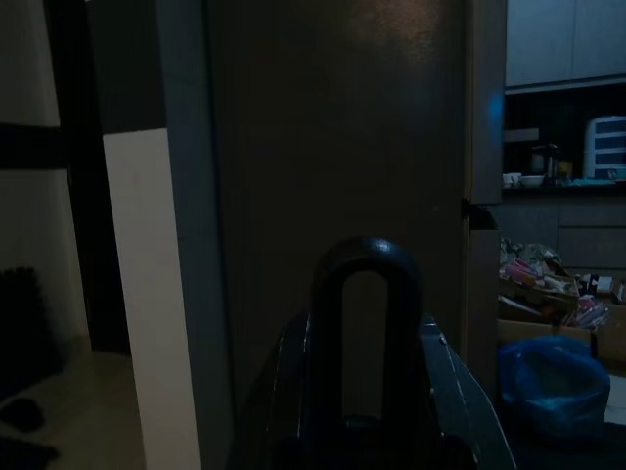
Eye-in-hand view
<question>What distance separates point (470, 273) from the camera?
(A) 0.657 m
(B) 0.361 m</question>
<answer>(A)</answer>
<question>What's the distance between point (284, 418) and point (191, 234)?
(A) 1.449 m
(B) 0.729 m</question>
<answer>(B)</answer>
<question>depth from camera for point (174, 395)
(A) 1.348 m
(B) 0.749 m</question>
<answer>(B)</answer>
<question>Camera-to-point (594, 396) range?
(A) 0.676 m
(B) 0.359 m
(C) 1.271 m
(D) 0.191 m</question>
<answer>(C)</answer>
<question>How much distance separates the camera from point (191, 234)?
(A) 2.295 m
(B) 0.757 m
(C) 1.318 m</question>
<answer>(B)</answer>
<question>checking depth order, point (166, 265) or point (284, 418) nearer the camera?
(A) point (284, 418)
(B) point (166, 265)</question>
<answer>(A)</answer>
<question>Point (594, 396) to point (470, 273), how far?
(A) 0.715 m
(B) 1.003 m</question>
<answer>(B)</answer>
